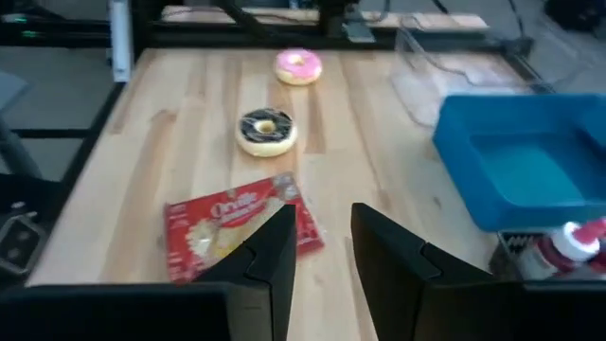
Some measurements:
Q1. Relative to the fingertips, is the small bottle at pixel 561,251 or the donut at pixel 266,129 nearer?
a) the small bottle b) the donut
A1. a

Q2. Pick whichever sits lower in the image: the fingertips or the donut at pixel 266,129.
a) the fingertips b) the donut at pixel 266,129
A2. a

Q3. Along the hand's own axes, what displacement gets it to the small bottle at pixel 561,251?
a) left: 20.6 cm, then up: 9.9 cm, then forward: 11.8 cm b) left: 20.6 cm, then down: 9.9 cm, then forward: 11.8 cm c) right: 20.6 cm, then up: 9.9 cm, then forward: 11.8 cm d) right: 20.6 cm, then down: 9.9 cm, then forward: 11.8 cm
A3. d

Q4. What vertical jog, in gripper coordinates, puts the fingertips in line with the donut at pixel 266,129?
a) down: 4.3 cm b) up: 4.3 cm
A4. a

